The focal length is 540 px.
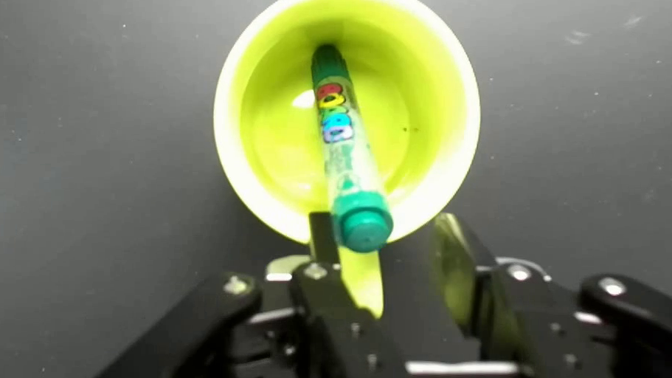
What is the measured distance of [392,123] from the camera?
0.876 ft

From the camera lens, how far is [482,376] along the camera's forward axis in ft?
0.321

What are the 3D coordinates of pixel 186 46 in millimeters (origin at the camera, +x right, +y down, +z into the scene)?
(-75, -71, 265)

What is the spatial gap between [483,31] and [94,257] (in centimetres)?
22.6

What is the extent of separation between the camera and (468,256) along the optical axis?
0.493ft

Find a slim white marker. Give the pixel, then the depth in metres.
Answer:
(345, 156), 0.187 metres

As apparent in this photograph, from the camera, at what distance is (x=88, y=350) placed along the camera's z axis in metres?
0.271

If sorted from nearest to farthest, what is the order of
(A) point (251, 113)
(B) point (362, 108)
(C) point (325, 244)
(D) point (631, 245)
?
(C) point (325, 244) → (A) point (251, 113) → (B) point (362, 108) → (D) point (631, 245)

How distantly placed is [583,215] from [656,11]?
0.347 ft

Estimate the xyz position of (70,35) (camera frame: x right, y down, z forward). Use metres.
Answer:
(-0.133, -0.077, 0.260)

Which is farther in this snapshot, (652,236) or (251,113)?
(652,236)

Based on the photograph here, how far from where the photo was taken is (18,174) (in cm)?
26.2

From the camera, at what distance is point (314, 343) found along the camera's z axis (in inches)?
3.84

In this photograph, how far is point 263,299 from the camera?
0.124m

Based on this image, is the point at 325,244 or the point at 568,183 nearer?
the point at 325,244

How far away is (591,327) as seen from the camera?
118 mm

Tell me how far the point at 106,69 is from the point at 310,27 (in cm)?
12.1

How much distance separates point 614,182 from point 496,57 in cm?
8.7
